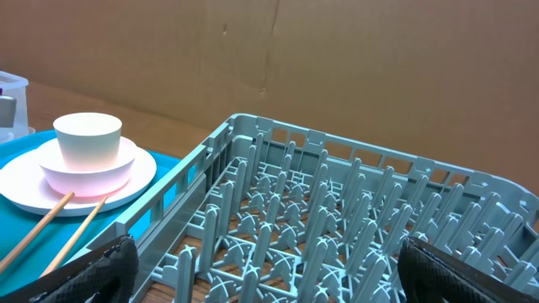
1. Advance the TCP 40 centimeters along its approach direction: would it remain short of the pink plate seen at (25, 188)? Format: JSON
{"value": false}
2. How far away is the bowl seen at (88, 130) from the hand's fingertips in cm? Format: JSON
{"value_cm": 33.7}
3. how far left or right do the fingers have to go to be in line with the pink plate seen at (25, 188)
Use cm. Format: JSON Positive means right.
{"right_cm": -30.1}
